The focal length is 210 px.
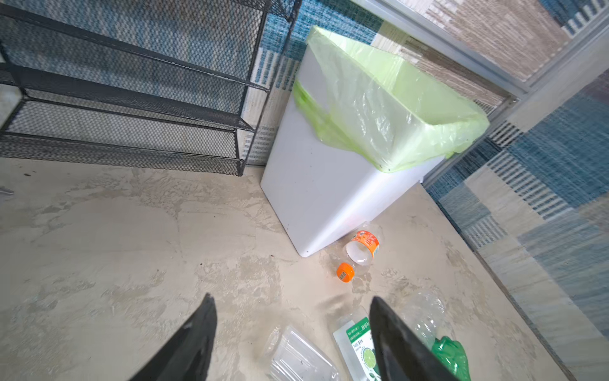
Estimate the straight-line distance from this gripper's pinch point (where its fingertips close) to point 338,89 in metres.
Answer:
0.237

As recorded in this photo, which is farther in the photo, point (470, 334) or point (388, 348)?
point (470, 334)

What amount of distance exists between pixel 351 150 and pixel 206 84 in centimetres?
30.0

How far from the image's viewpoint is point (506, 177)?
0.669 meters

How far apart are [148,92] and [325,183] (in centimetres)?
35.3

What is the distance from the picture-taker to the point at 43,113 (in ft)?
1.142

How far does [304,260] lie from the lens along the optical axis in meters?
0.433

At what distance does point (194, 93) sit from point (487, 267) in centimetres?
97.6

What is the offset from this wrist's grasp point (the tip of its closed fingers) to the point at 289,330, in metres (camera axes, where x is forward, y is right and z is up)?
(0.195, -0.004, -0.136)

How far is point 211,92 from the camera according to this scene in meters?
0.417

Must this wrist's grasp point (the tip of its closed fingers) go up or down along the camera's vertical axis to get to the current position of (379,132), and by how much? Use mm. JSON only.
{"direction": "up", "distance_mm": 107}

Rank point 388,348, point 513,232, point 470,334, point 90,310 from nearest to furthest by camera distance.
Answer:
point 388,348, point 90,310, point 470,334, point 513,232

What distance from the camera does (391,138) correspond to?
0.782ft

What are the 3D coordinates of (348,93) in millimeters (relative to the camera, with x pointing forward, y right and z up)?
(253, 67, 101)

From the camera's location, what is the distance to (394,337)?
0.239 ft

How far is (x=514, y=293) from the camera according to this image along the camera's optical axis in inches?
25.36

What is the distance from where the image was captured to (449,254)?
63.3cm

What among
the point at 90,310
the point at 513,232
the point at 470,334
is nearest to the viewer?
the point at 90,310

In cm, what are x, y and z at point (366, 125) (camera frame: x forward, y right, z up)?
(25.1, 8.7, 6.4)

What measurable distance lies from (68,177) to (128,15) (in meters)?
0.266

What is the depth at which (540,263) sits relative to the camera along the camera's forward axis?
0.598m

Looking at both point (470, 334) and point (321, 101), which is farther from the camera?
point (470, 334)

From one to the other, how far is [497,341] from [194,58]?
2.811 ft

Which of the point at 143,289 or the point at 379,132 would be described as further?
the point at 143,289

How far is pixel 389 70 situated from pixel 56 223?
644 mm

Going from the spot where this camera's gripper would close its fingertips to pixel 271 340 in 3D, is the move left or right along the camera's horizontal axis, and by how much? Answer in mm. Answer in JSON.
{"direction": "left", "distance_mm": 32}

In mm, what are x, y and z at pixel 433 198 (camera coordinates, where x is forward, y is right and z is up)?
(867, 575, -53)
